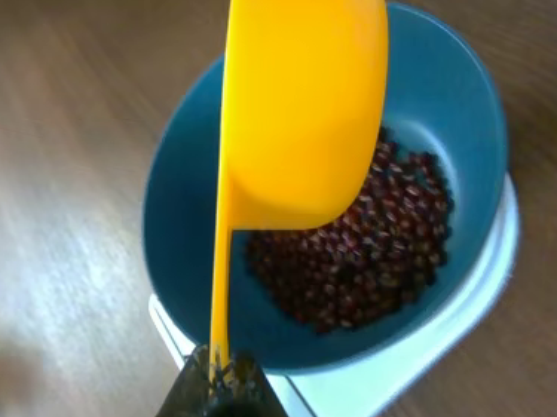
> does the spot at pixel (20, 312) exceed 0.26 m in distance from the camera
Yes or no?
Yes.
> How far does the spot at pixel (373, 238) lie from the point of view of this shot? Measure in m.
Approximately 0.245 m.
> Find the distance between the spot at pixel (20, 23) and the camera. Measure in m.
Approximately 0.637 m.
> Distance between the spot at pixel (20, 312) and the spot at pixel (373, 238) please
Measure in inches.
Approximately 13.9 in.
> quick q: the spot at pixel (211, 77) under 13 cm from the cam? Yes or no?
No.
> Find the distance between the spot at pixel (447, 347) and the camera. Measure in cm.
Approximately 23.7 cm.
